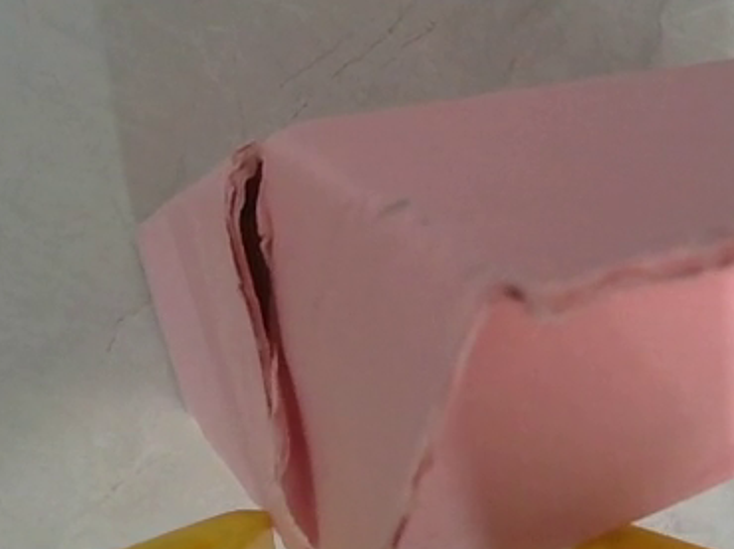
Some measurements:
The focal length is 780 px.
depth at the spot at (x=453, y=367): 6.1cm
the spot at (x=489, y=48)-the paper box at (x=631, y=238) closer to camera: the paper box at (x=631, y=238)
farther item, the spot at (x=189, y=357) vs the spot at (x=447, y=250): the spot at (x=189, y=357)
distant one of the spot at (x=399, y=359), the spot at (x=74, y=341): the spot at (x=74, y=341)
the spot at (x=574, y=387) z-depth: 6.6cm
